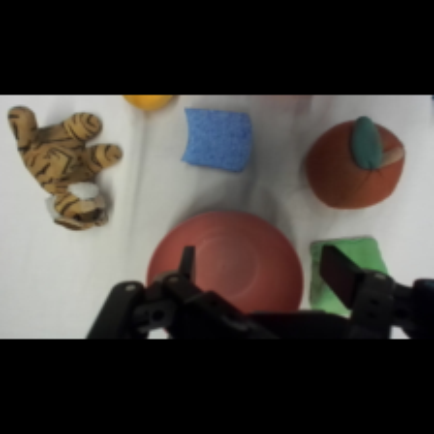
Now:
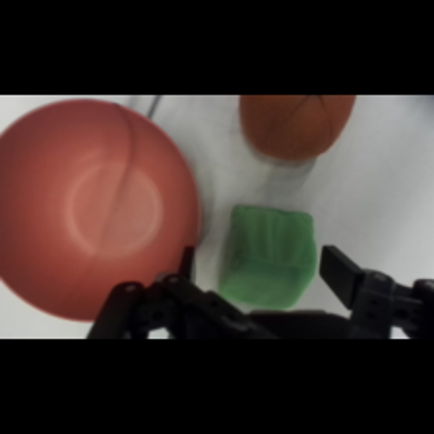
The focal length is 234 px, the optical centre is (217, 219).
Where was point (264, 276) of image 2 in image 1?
hidden
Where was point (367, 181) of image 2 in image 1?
[416, 200]
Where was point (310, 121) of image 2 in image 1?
[374, 189]
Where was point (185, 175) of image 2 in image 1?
[282, 239]
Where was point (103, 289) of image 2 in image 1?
hidden
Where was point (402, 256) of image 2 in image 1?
out of view
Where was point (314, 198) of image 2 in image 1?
[375, 223]
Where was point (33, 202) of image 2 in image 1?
hidden
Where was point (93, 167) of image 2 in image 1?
[203, 238]
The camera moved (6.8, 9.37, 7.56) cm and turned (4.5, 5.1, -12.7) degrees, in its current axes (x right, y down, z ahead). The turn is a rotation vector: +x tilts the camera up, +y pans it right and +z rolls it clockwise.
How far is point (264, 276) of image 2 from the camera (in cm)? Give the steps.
In image 1: hidden, so can't triangulate
Depth by eye ≈ 20.2 cm
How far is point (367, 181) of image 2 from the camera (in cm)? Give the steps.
In image 1: (416, 200)
Lens distortion: small
With the camera's turn undone = (416, 200) rotated by (-4.5, -5.1, 12.7) degrees = (381, 258)
Shift in y = 258 - 181 = 77 px
Pixels from centre = 258 - 219 = 39 px
Depth = (focal length * move down - pixels from centre * move ahead) / shift = (234 * 9.37 - 39 * 7.56) / 77 = (2192.58 - 294.84) / 77 = 1897.74 / 77 = 24.6 cm
